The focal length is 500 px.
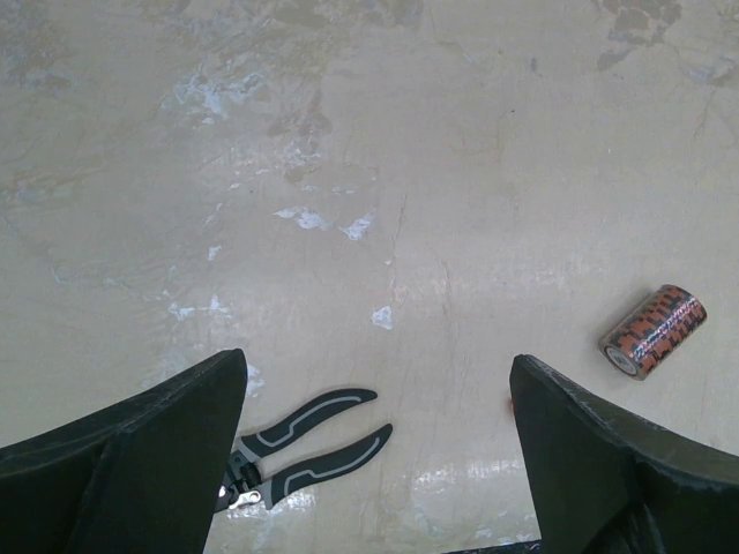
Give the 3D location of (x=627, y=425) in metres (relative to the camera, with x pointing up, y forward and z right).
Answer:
(-0.027, 0.086, 0.047)

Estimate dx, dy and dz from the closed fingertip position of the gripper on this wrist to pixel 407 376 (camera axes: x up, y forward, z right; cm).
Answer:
(-5.0, 22.5, 2.6)

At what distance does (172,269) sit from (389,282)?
0.159 metres

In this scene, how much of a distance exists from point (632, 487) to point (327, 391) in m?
0.311

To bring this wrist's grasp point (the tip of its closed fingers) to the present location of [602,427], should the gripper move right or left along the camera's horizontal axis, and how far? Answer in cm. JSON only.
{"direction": "right", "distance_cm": 3.9}

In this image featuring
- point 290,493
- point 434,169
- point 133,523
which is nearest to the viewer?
point 133,523

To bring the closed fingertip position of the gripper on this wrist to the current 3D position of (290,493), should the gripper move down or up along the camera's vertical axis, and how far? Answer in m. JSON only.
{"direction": "down", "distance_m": 0.130}

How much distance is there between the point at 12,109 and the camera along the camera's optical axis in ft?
1.239

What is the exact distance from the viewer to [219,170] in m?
0.379

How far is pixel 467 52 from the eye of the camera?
389 millimetres

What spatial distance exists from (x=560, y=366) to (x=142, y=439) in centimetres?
34.5

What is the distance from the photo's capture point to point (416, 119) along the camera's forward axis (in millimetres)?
385

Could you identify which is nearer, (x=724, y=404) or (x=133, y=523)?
(x=133, y=523)

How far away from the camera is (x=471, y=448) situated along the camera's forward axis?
1.219 ft

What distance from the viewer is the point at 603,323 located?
37.9 centimetres

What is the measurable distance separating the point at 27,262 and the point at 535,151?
0.387 m

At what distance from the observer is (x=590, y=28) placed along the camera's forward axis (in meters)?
0.393

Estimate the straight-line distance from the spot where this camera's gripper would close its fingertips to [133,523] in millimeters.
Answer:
76

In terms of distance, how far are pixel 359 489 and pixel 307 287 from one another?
154mm

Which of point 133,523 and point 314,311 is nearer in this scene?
point 133,523

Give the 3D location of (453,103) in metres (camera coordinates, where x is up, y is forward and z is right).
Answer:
(0.136, 0.387, 0.066)

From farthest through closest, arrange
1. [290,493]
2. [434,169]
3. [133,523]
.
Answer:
[434,169] → [290,493] → [133,523]

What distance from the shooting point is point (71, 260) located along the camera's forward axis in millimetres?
372

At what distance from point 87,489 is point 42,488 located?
10mm

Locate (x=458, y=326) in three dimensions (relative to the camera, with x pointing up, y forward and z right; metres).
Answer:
(-0.037, 0.377, 0.069)

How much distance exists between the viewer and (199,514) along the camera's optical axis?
11.6cm
